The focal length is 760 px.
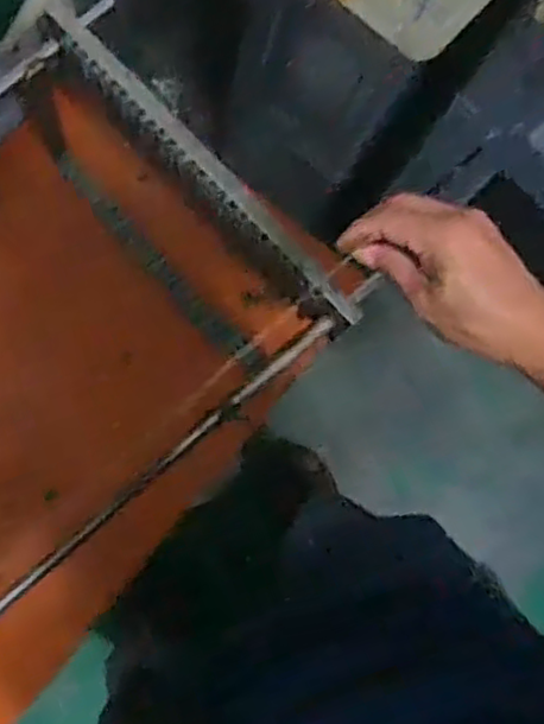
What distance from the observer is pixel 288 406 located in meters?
1.569

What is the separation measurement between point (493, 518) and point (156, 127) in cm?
97.1

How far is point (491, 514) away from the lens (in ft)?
4.565

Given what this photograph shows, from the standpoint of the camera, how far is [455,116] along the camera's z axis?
80.6 cm

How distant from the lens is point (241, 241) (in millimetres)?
700

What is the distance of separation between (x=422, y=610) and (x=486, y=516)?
0.799 meters

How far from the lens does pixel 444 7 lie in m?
0.849

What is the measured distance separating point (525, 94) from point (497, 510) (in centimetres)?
83.8

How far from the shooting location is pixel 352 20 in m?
0.852

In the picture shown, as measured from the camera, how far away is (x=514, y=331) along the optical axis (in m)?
0.460

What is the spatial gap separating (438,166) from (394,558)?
0.427 m

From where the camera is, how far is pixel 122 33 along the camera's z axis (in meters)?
1.473

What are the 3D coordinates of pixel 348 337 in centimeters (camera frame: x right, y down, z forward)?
(13.4, -4.7, 146.8)

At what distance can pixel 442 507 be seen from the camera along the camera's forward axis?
144.0cm

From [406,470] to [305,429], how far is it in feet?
0.688

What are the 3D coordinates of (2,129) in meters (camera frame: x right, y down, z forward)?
(-0.339, -0.293, 0.908)

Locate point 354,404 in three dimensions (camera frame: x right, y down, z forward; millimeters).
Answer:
(147, 78, 1494)
